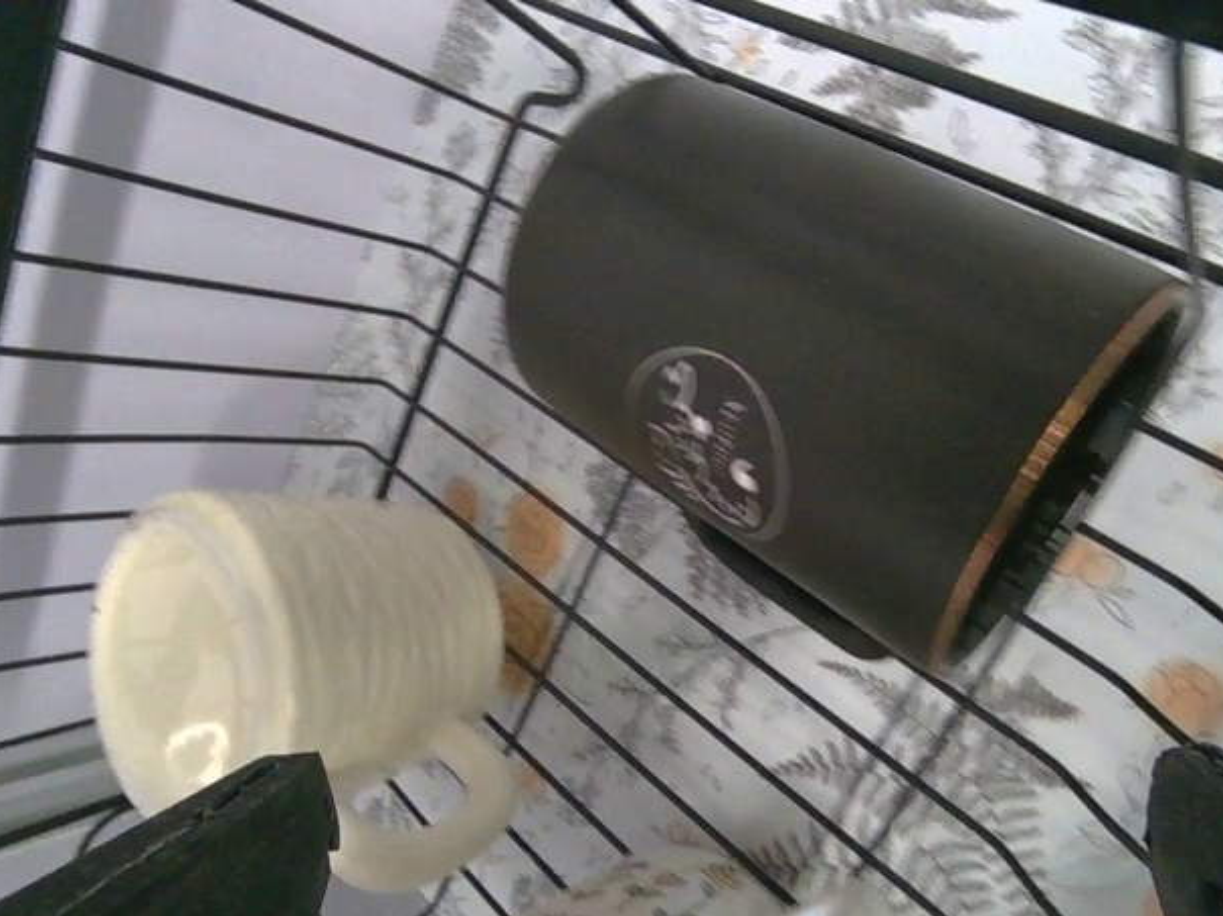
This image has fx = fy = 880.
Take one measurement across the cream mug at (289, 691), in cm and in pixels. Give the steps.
Physical span ≈ 11.6 cm
Edge pixels: (92, 679), (486, 703)
Span in the image = √((486 − 92)² + (703 − 679)²) = 395 px
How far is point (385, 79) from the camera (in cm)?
33.1
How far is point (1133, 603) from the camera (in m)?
0.215
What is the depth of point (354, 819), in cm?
22.8
